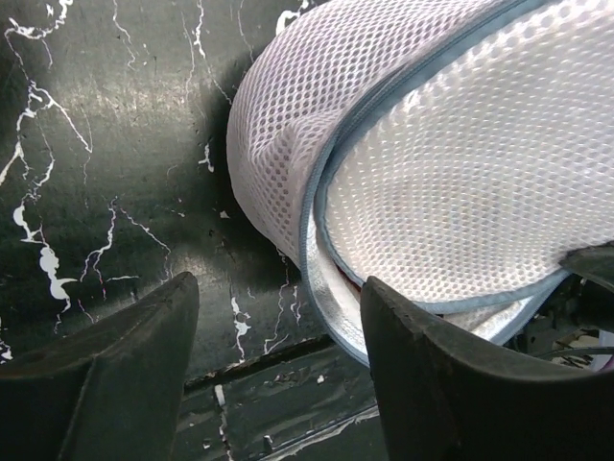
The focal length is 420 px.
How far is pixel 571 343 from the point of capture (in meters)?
0.445

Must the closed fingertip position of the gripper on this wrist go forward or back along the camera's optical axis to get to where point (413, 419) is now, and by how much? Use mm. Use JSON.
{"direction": "back", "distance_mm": 60}

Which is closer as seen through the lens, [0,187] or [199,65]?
[0,187]

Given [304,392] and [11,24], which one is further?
[304,392]

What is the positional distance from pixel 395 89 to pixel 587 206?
0.110 meters

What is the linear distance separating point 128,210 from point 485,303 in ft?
0.638

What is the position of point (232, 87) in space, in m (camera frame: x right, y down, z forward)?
(-0.044, -0.085, 0.245)

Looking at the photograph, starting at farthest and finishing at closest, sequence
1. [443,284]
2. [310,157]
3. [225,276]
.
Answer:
1. [225,276]
2. [443,284]
3. [310,157]

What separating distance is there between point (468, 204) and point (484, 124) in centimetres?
4.0

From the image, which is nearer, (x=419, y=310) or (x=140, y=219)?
(x=419, y=310)

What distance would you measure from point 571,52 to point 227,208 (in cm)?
18.2

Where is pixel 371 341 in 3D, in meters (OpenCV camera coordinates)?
(0.020, 0.034, 0.129)

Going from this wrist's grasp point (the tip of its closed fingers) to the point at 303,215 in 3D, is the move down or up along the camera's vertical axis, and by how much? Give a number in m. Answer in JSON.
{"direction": "up", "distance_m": 0.025}

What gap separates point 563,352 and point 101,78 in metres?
0.482

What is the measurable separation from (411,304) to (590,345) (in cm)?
45.1

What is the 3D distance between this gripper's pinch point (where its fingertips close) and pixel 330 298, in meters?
0.035

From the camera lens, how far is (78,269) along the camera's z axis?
0.213 metres

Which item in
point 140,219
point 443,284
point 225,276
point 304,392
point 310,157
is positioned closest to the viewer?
point 310,157

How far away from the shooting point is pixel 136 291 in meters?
0.230

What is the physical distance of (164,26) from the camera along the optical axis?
0.730ft

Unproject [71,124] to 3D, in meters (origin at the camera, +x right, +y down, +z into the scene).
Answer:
(-0.120, -0.054, 0.205)

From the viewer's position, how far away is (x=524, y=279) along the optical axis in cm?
20.8

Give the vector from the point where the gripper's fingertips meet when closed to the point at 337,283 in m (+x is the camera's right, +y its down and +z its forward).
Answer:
(0.024, 0.004, 0.032)

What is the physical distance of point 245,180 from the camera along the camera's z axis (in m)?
0.192

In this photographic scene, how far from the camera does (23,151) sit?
196 mm

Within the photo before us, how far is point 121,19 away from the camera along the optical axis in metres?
0.212

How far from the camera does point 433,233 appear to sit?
0.603 feet
